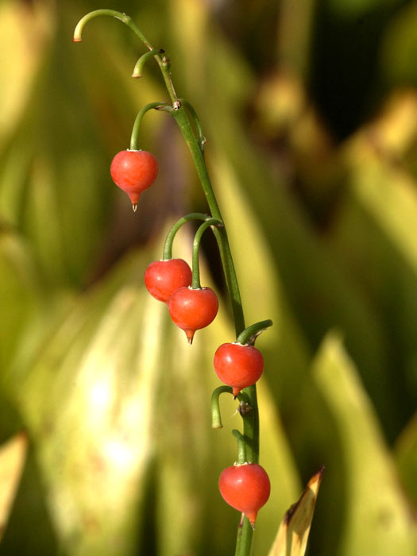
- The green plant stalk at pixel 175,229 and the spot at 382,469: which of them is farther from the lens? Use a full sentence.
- Checking the green plant stalk at pixel 175,229 against the spot at 382,469, the farther from the camera turns out to be the spot at 382,469.
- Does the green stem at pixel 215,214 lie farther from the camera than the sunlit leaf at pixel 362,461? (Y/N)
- N
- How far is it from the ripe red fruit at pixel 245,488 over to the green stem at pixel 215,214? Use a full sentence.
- Between the ripe red fruit at pixel 245,488 and the green stem at pixel 215,214, the distance is 46 mm.
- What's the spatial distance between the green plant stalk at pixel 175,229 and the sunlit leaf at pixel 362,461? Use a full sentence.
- A straight line from the green plant stalk at pixel 175,229 to the sunlit leaf at pixel 362,461 would be 119 mm long.
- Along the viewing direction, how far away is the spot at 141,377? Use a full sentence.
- The depth of the spot at 141,377 is 263 mm.
